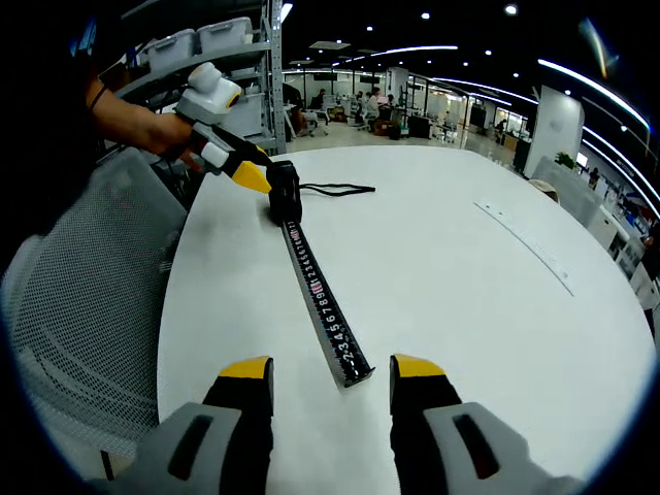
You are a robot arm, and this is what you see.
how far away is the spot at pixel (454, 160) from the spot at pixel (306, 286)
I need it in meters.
0.756 m
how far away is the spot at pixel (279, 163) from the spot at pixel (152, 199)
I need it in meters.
0.253 m
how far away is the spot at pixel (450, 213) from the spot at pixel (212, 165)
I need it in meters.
0.390 m
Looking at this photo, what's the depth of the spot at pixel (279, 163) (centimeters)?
30.1 cm
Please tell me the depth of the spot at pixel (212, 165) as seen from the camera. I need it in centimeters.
21.4 cm
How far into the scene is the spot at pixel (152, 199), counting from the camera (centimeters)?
28.3 cm
